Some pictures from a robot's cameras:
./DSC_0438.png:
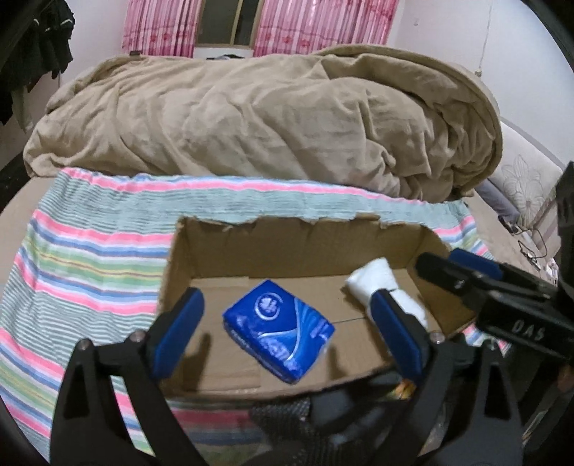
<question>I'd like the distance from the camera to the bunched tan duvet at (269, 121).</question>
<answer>about 305 millimeters</answer>
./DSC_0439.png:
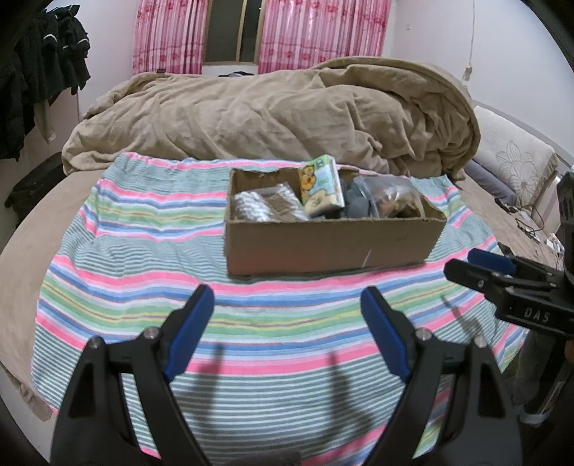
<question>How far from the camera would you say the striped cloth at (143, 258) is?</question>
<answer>about 200 millimeters</answer>
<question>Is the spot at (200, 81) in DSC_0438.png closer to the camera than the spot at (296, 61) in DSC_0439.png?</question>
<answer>yes</answer>
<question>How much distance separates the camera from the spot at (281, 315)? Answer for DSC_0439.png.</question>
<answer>about 186 millimeters</answer>
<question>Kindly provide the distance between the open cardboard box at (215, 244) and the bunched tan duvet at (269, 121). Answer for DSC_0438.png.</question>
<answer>about 224 millimeters</answer>
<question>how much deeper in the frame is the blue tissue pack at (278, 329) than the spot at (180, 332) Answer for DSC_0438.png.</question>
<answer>about 64 millimeters</answer>
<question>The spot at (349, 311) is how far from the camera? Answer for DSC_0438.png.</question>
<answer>about 193 millimeters</answer>
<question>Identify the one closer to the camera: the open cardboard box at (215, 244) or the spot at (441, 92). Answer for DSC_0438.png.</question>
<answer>the open cardboard box at (215, 244)</answer>
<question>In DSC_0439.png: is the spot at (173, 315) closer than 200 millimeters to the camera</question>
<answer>yes</answer>
